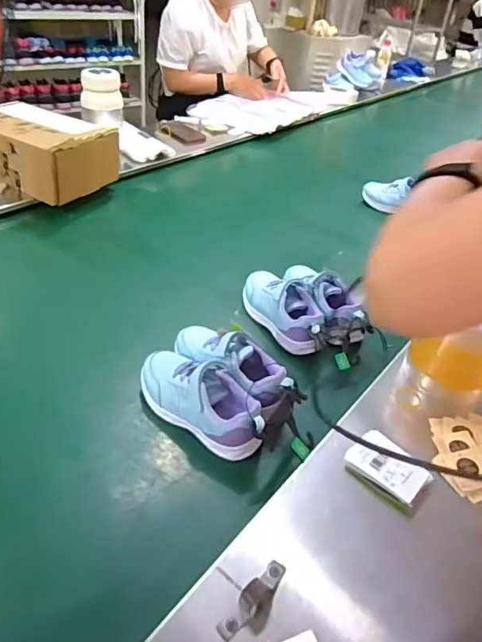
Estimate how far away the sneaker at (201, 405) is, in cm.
60.8
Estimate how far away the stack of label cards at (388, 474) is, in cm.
54.2
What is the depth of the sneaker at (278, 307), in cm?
75.7
